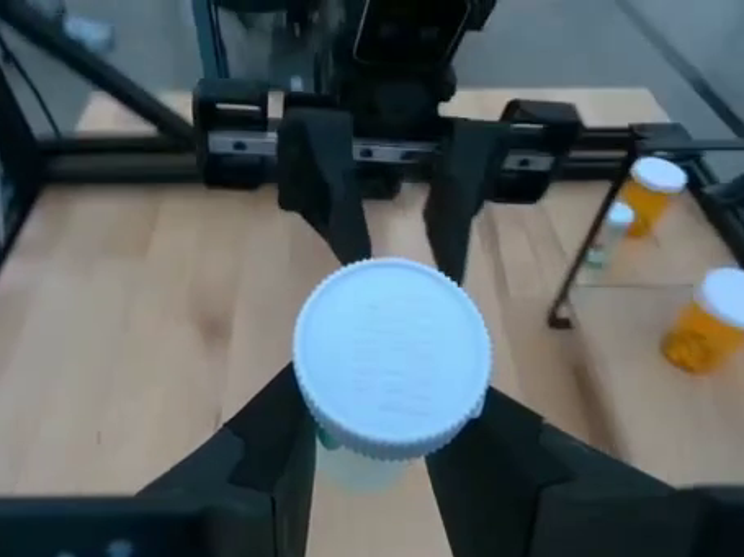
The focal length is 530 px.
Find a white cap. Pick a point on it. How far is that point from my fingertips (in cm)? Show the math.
Where the fingertips would meet: at (378, 375), depth ≈ 10.9 cm
White cap: at (389, 329), depth ≈ 7.2 cm
Ahead = object depth - fingertip depth = 7.2 - 10.9 = -3.7 cm
Right of the fingertips ≈ -0.2 cm
Down from the fingertips ≈ -1.3 cm
Straight-line distance = √(ahead² + right² + down²) = √((-3.7)² + (-0.2)² + (-1.3)²) = 3.9 cm
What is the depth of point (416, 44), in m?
0.236
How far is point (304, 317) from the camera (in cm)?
7.4
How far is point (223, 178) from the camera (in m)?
0.264
